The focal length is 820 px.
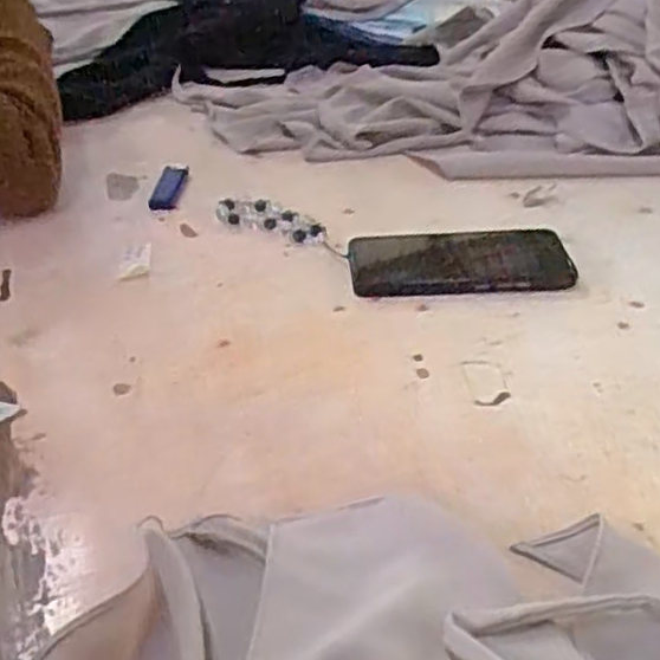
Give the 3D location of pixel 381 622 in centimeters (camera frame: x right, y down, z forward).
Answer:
(2.1, 12.0, 33.8)

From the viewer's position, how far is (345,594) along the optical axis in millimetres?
372

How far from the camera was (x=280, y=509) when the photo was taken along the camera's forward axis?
0.43m

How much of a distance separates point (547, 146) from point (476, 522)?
494 mm

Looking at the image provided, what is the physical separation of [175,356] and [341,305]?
0.13 metres

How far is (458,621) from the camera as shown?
335mm

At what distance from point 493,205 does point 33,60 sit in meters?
0.44

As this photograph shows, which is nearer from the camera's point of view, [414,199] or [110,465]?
[110,465]

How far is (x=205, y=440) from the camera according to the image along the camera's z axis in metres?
0.48

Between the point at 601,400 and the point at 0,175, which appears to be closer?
the point at 601,400

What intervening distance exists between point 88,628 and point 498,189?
1.776 ft

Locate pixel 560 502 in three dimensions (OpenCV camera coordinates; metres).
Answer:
(0.119, 0.089, 0.432)

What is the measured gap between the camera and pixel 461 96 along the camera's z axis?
83.4 centimetres

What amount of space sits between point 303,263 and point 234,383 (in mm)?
154

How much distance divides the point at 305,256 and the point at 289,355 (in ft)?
0.42

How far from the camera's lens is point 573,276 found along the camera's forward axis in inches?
23.88

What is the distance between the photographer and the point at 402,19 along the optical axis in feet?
3.83

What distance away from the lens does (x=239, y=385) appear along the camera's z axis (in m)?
0.53

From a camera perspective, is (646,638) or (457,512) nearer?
(646,638)

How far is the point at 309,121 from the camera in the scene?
86.2 cm

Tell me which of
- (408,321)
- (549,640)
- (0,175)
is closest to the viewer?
(549,640)

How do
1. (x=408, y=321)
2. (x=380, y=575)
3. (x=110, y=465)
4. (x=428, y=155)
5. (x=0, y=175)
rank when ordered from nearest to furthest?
(x=380, y=575)
(x=110, y=465)
(x=408, y=321)
(x=0, y=175)
(x=428, y=155)

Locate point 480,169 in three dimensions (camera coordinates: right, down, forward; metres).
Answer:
(0.142, -0.152, 0.781)
